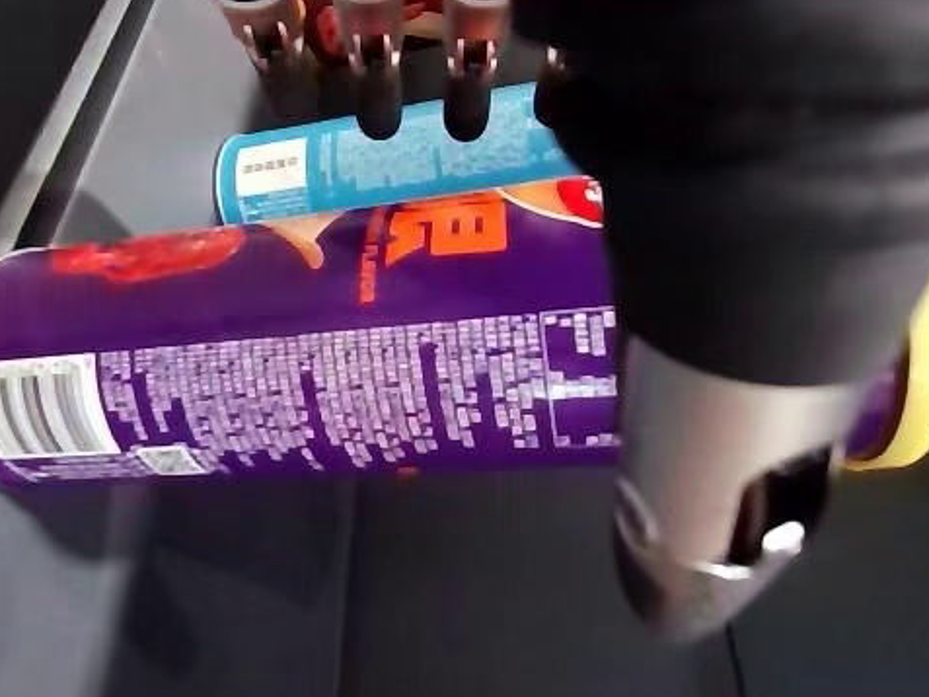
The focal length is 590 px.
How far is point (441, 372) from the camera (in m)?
0.11
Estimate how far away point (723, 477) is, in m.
0.07
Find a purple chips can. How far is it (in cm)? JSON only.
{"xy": [419, 335], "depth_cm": 11.0}
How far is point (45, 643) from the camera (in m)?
0.15
